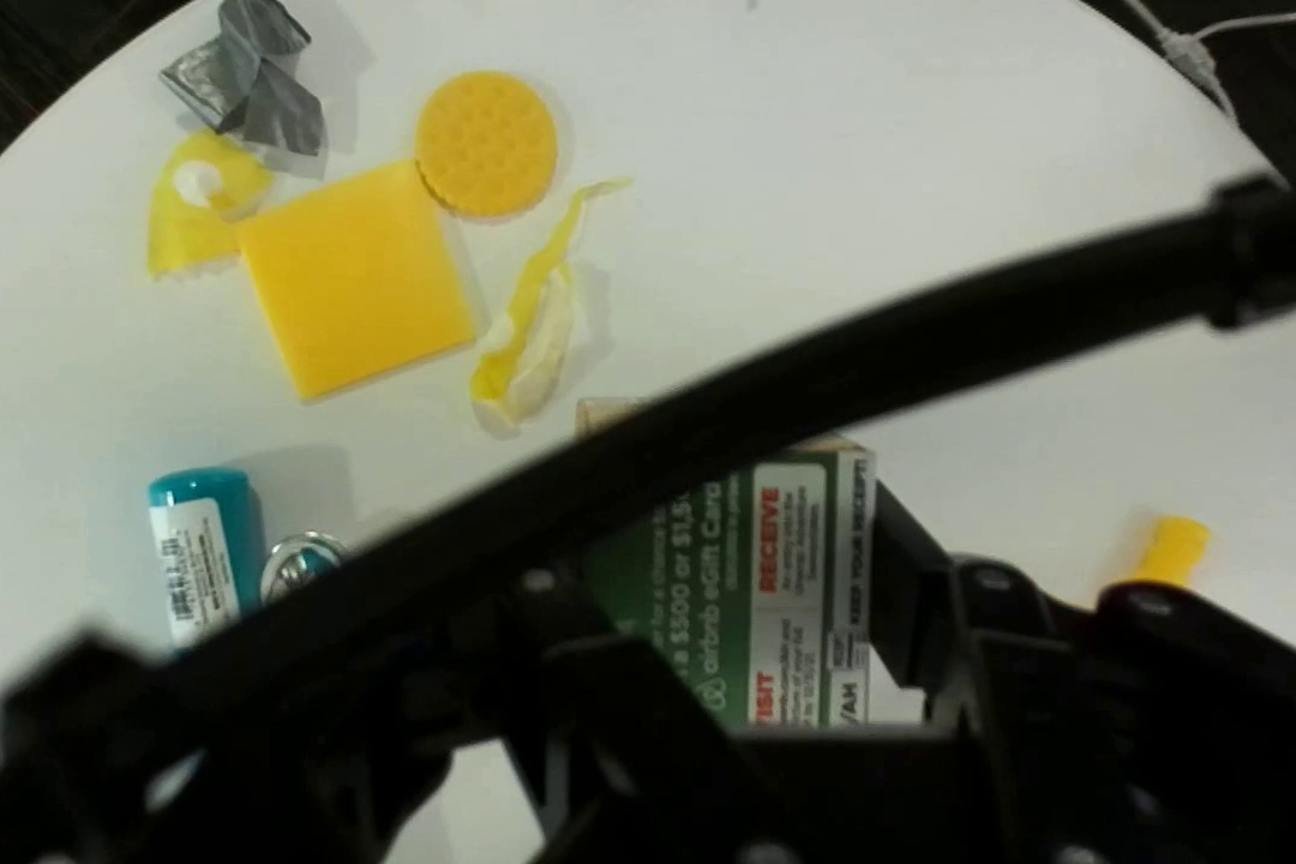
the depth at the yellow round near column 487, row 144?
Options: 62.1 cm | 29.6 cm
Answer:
29.6 cm
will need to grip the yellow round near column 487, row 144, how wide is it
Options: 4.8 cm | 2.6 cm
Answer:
4.8 cm
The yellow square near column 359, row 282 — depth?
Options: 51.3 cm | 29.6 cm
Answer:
29.6 cm
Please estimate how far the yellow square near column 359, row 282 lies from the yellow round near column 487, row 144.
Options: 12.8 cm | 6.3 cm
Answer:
6.3 cm
